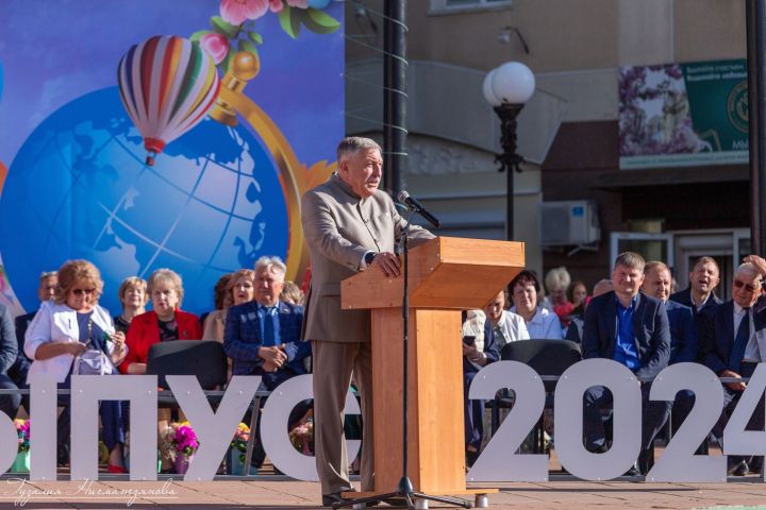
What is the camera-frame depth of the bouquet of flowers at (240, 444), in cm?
1402.1
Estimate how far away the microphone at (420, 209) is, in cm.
970.3
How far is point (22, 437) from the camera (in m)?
14.112
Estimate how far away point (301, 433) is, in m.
14.305
